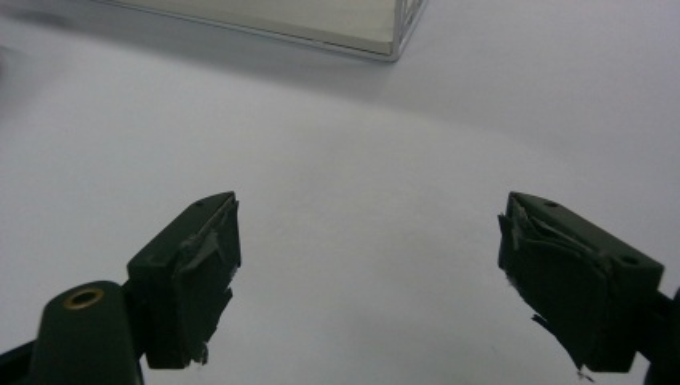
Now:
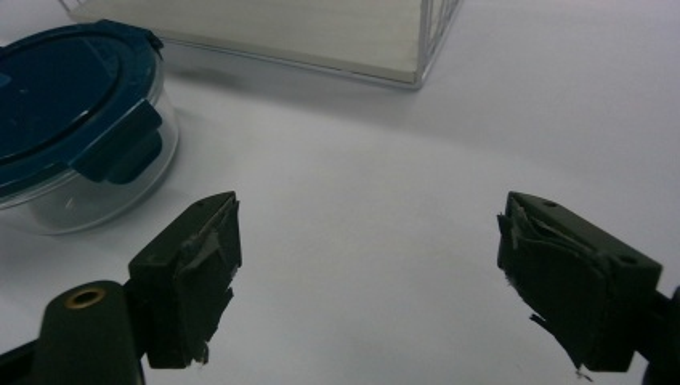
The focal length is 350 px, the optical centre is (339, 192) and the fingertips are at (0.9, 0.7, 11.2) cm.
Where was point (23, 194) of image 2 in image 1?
out of view
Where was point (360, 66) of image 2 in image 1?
[332, 35]
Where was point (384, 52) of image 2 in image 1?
[358, 20]
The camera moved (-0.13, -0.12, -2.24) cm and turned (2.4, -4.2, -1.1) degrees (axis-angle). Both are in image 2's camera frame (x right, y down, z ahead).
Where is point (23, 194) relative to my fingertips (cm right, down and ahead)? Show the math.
Match in image 1: out of view, so can't triangulate
Depth by eye ≈ 16.5 cm
Right of the camera ≈ -15.1 cm
Down from the camera ≈ 0.1 cm
From the fingertips = (right, down, depth) - fingertips = (-15.1, 0.1, 16.5) - (0.9, 0.7, 11.2) = (-16.0, -0.6, 5.3) cm
Between the fingers? no
